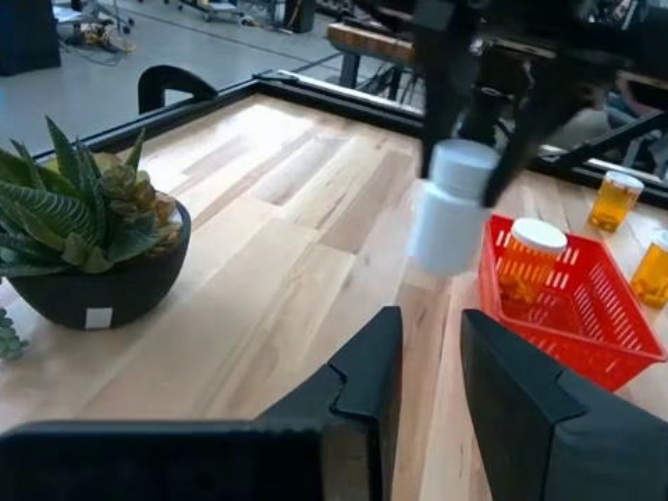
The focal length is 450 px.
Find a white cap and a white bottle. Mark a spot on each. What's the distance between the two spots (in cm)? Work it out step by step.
White cap: pixel (539, 235), depth ~ 35.5 cm
White bottle: pixel (452, 215), depth ~ 23.9 cm
Gap in the image plane ~ 8.3 cm
Depth gap = 35.5 - 23.9 = 11.6 cm
Distance = sqrt(gap in the image plane**2 + depth gap**2) = sqrt(8.3**2 + 11.6**2) = 14.3 cm
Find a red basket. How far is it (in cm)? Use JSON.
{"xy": [585, 312], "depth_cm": 38.3}
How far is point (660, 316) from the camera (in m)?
0.430
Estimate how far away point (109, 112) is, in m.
2.613
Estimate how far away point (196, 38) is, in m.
4.105
